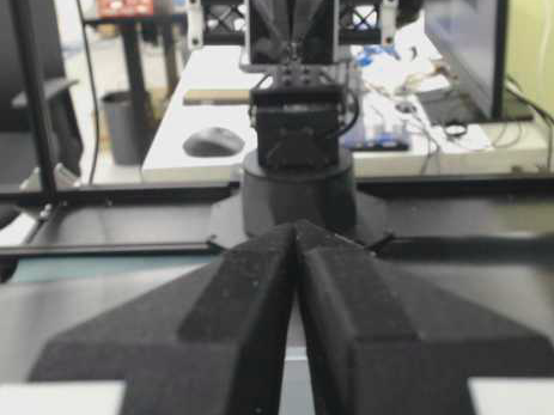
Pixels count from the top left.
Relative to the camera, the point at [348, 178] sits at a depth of 71.5 centimeters.
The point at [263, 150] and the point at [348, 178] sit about 8.5 centimeters from each other.
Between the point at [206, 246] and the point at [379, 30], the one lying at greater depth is the point at [206, 246].
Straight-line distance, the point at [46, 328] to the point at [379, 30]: 35.8 centimeters.
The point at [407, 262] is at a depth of 72.7 centimeters.
